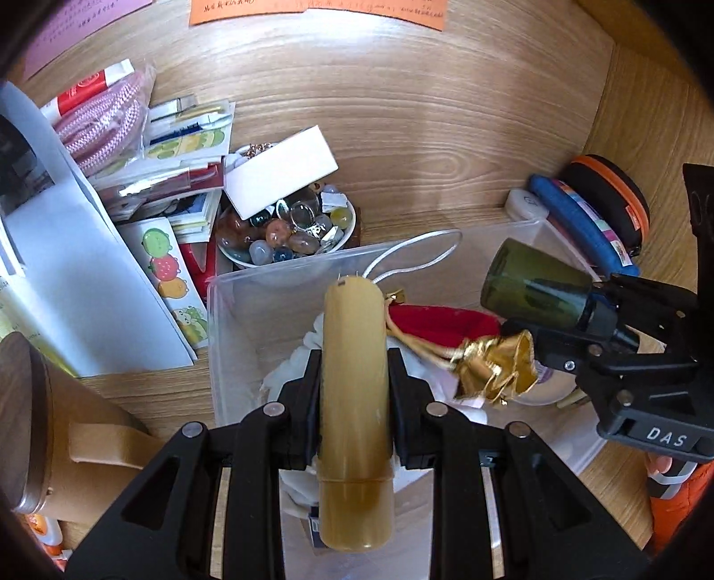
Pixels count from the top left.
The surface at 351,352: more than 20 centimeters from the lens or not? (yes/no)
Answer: no
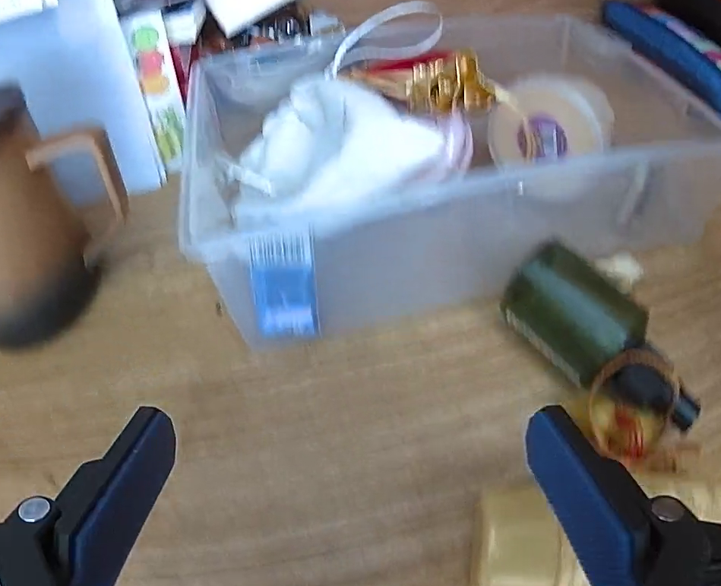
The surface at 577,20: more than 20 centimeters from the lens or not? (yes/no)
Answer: yes
